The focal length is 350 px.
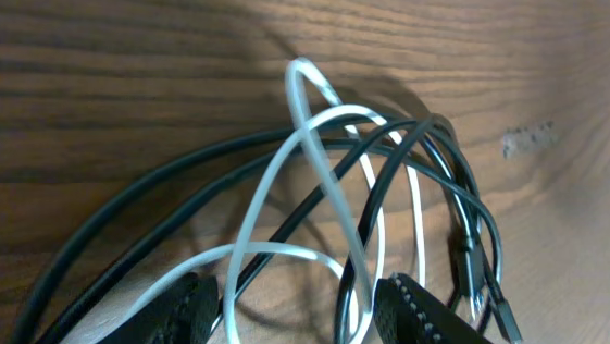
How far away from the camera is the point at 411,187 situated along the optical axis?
0.556 ft

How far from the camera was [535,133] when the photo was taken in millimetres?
244

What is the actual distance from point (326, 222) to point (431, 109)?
82mm

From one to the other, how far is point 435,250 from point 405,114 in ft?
0.241

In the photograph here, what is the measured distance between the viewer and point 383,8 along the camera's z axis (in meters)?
0.153

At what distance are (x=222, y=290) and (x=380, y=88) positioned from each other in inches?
4.08

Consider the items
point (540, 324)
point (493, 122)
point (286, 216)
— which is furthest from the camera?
point (540, 324)

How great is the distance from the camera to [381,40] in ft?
0.503

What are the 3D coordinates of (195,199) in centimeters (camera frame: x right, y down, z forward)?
(-3.3, 0.8, 10.7)

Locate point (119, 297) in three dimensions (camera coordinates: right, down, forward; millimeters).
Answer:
(-53, 36, 99)

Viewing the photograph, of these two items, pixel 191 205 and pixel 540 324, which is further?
pixel 540 324

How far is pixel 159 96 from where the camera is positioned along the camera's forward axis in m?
0.102

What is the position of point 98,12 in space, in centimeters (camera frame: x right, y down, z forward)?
(-5.5, -4.3, 9.2)

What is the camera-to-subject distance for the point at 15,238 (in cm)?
8.5

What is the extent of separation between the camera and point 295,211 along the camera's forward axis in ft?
0.417

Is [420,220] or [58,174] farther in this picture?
[420,220]

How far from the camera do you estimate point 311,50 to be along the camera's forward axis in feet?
0.435

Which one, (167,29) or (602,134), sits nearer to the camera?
(167,29)

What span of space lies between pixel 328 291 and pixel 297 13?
10.8 centimetres

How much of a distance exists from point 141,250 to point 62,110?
1.67 inches

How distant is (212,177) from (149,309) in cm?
4.9

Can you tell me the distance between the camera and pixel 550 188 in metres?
0.265

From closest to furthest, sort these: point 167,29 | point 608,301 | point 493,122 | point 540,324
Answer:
1. point 167,29
2. point 493,122
3. point 540,324
4. point 608,301
